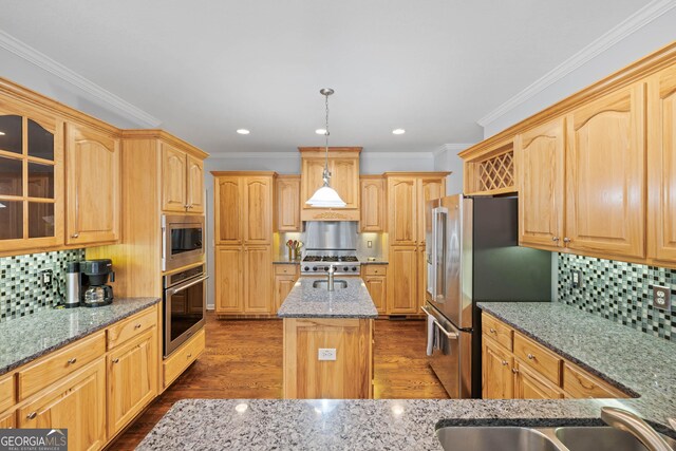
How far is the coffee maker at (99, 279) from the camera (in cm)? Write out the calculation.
Edge pixels: (96, 259), (96, 307)
Physical span ~ 34.8 cm
Span in pixels = 307 - 259 = 48 px
Focal length ~ 320 px
Depth = focal length * physical span / span in pixels = 320 * 34.8 / 48 = 232.0 cm
